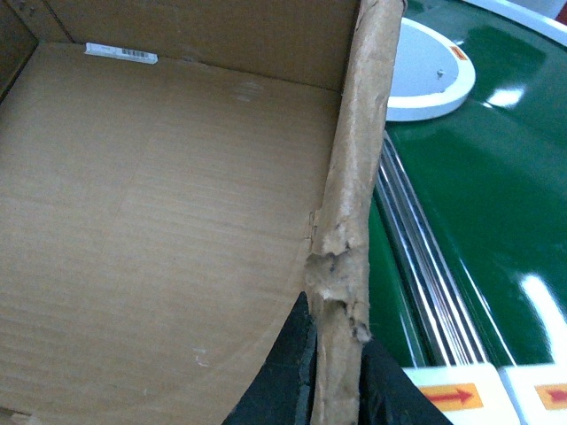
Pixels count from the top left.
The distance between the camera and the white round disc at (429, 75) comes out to 99 centimetres.
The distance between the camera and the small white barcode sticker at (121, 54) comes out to 33 centimetres.
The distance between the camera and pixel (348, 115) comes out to 10 centimetres.
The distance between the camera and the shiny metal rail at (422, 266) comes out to 50 centimetres.
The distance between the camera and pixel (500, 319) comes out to 45 centimetres.
